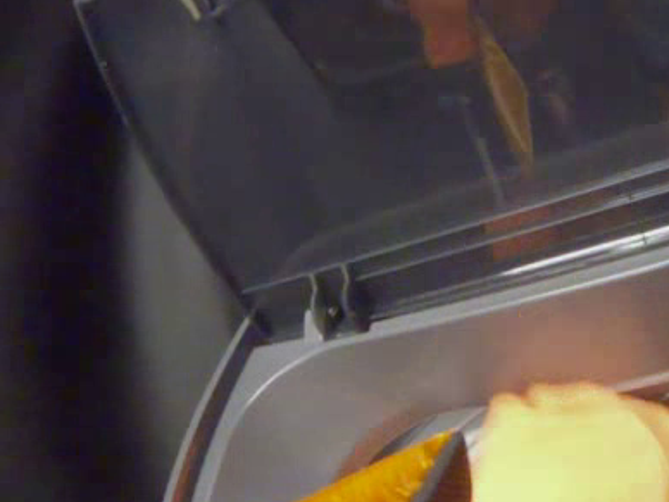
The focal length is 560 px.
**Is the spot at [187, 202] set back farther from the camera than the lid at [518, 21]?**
Yep.

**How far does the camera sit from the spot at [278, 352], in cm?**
28.4 cm.

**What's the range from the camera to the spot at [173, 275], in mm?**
417 mm.

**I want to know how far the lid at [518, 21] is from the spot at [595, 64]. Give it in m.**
0.034 m.

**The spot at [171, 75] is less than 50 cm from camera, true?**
Yep.

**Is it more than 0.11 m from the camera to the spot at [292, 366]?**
Yep.

